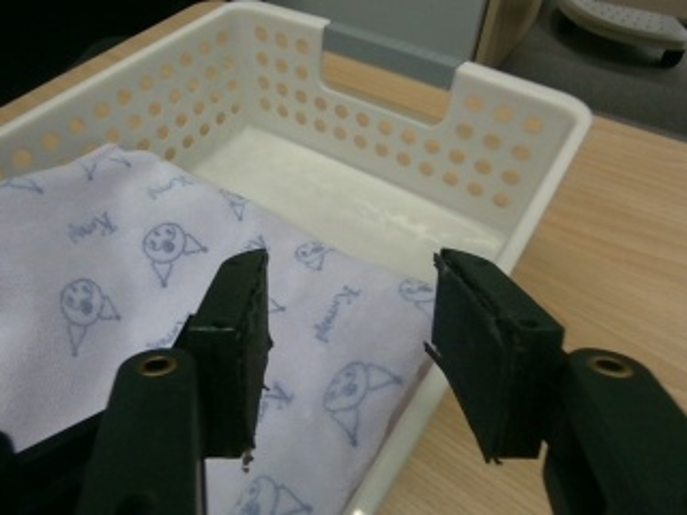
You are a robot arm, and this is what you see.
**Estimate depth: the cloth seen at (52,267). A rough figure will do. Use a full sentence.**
The distance from the camera to the cloth seen at (52,267) is 19 cm.

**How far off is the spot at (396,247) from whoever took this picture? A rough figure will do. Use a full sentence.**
The spot at (396,247) is at a depth of 26 cm.

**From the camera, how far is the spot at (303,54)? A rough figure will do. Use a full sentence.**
From where the picture was taken, the spot at (303,54) is about 27 cm away.

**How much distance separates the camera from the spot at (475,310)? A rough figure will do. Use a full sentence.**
The camera is separated from the spot at (475,310) by 8 cm.

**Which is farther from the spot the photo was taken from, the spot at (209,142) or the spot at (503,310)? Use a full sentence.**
Of the spot at (209,142) and the spot at (503,310), the camera is farther from the spot at (209,142).

